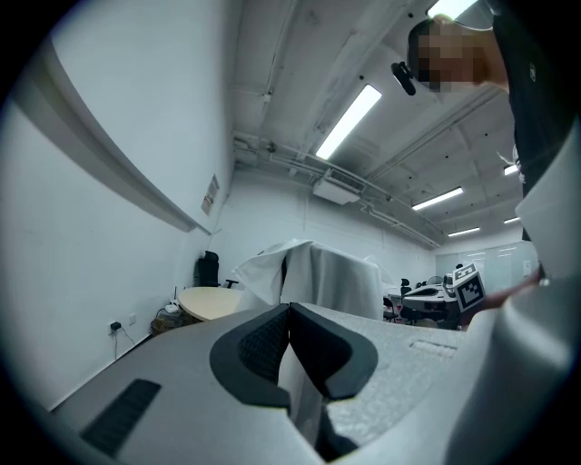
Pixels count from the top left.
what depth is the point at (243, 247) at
Approximately 254 cm
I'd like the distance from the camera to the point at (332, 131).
Approximately 148 cm
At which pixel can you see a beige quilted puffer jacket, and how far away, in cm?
I can't answer that: there isn't a beige quilted puffer jacket in the photo.
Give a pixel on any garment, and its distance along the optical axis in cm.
(320, 277), 22 cm
